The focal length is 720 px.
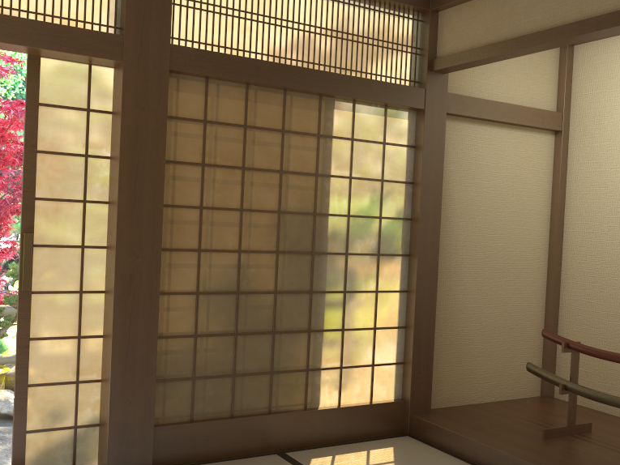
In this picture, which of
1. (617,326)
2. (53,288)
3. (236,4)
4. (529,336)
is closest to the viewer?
(53,288)

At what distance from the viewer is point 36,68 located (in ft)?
12.5

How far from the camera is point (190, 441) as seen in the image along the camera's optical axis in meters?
4.16

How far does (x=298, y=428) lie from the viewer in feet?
14.8

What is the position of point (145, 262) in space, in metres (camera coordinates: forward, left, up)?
(3.95, 0.90, -0.17)

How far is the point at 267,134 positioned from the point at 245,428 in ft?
5.86

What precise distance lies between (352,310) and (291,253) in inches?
24.1

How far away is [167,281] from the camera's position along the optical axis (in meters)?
4.11

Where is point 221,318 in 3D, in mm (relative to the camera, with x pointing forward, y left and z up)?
(4285, 525, -514)

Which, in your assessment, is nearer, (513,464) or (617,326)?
(513,464)

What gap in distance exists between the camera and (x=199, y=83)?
13.7 ft

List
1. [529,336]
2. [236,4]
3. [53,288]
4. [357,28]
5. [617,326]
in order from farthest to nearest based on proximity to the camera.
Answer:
[529,336] → [617,326] → [357,28] → [236,4] → [53,288]

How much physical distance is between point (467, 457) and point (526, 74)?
286 centimetres

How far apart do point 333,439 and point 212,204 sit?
1.73 metres

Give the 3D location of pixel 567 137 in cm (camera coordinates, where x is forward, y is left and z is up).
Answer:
(557, -201, 74)

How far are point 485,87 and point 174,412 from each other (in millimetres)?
3133

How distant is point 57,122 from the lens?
389 centimetres

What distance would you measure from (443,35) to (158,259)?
244 centimetres

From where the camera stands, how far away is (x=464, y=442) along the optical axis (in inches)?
175

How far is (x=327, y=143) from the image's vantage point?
460cm

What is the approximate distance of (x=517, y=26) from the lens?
4257 millimetres

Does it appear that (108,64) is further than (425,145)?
No

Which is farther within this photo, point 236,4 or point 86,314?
point 236,4
